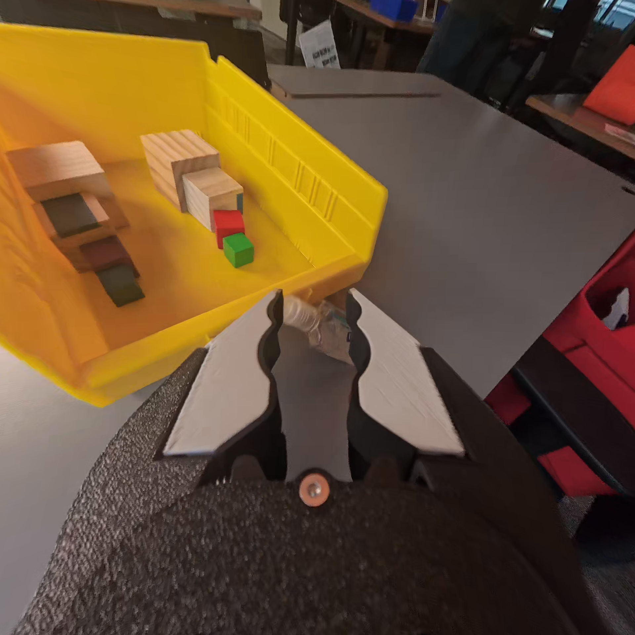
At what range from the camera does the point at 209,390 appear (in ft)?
0.252

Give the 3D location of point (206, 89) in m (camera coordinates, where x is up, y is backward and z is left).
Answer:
(0.258, -0.301, 0.125)

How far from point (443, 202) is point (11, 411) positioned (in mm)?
507

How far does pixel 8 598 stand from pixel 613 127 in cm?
245.4

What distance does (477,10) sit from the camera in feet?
4.089

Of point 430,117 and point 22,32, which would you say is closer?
point 22,32

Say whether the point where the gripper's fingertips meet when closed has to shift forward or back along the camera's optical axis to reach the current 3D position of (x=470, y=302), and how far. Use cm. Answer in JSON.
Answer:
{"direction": "forward", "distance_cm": 13.9}

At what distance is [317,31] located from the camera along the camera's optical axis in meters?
2.208

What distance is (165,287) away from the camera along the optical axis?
220mm

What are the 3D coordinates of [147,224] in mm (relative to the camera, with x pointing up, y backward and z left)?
(88, -253, 162)

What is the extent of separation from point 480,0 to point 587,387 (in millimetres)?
1836

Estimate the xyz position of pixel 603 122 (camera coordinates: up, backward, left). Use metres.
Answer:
(1.081, -1.475, -1.581)

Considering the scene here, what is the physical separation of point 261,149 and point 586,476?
25.75 inches

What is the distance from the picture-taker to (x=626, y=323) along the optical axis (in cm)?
57.0

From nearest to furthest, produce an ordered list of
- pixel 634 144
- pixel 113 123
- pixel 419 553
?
pixel 419 553 < pixel 113 123 < pixel 634 144

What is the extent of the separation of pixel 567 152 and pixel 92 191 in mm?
1040

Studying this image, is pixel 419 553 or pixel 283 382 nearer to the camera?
pixel 419 553

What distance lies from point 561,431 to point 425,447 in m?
0.353

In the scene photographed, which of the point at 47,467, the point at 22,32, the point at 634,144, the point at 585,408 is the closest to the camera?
the point at 47,467

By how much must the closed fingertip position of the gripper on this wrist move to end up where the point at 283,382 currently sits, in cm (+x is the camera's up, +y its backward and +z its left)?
(-6.3, -4.4, 2.5)

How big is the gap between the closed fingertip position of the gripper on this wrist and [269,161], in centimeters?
18.8

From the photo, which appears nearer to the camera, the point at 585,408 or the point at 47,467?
the point at 47,467

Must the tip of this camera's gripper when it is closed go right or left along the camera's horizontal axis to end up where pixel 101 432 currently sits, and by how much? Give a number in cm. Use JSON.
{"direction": "left", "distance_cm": 12.8}

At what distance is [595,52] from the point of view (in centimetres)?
299.0

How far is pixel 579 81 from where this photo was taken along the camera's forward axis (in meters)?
1.914

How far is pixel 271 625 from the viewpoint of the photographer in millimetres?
37

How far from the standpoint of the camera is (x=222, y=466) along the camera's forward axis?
0.064m
